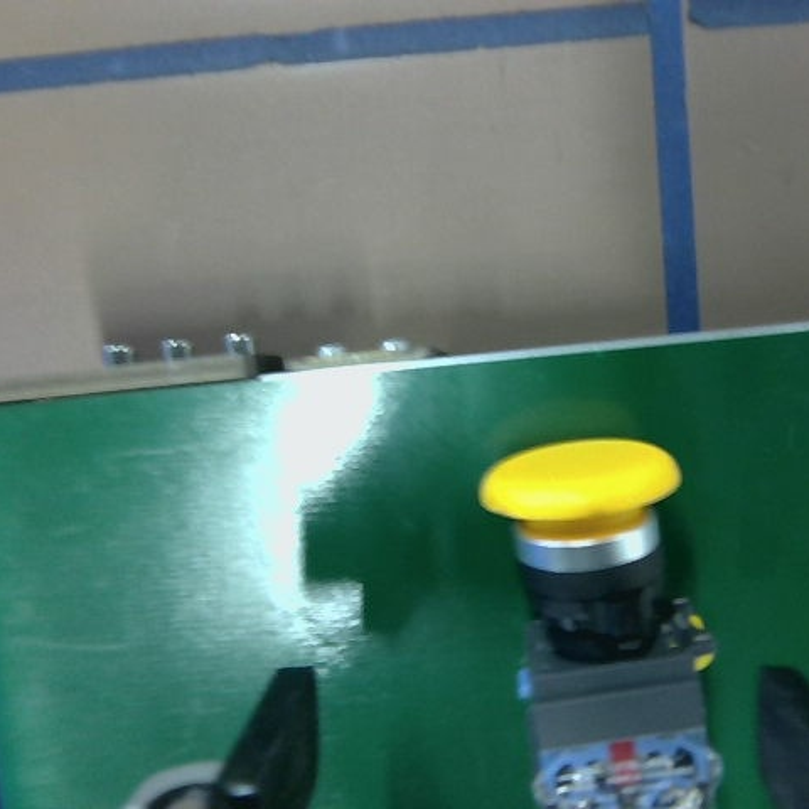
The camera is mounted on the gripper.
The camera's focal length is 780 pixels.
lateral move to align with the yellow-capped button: Right by 1cm.
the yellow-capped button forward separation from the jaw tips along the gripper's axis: 1cm.
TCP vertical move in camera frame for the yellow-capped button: Up.
